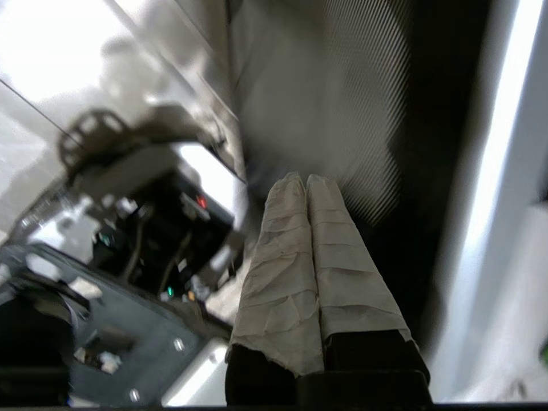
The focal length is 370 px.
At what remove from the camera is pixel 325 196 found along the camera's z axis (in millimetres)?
109

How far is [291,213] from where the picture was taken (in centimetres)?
10.4

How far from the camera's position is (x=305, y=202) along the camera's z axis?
11.0 centimetres

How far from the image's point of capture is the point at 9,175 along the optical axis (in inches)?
33.98

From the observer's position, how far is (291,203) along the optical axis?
0.108 meters
